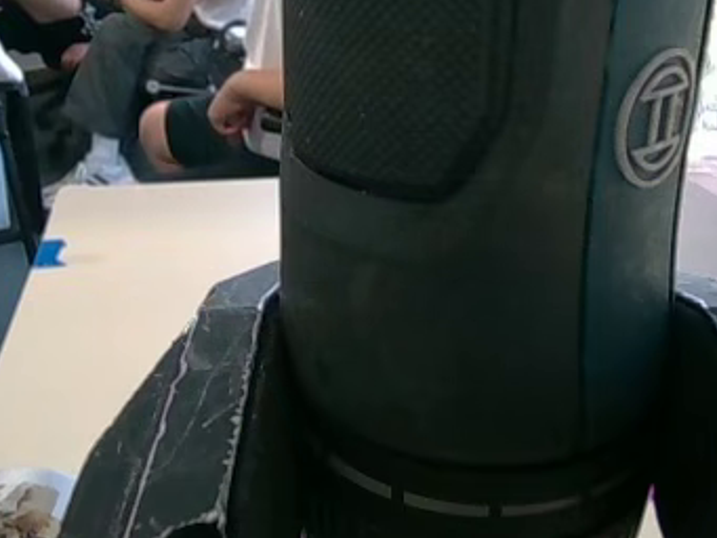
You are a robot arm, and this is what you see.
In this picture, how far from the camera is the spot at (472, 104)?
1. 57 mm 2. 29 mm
1
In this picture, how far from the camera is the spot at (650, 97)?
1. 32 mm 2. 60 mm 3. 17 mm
2
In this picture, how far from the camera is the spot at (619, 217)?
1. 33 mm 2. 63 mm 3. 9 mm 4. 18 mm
2
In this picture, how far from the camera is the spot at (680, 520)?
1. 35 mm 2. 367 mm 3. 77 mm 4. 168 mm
3
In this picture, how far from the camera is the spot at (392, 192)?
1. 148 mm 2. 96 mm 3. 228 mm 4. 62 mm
4
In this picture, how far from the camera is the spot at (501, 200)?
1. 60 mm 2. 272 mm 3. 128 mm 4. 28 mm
1
